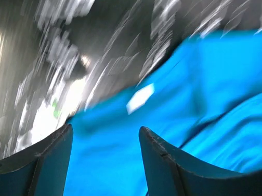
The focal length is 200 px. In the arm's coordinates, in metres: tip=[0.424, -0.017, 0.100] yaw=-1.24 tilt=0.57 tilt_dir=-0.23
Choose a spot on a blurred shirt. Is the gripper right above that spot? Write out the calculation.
Blurred shirt: at (120, 139)
Where the gripper would land: (81, 93)
Gap right in the image ~ 0.047 m
Gap up in the image ~ -0.065 m
Image right, in the arm's axes = (cos(yaw), sin(yaw)) = (cos(-1.24), sin(-1.24)) = (0.325, -0.946)
Image up, in the arm's axes = (-sin(yaw), cos(yaw)) = (0.946, 0.325)
Move = gap right * image right + gap up * image up = 0.047 * (0.325, -0.946) + (-0.065) * (0.946, 0.325) = (-0.046, -0.066) m
New position = tip + move = (0.424, -0.017) + (-0.046, -0.066) = (0.378, -0.083) m
Length of the move = sqrt((-0.046)**2 + (-0.066)**2) = 0.080 m
Lined up (within 0.02 m)? 0.080 >= 0.02, so no
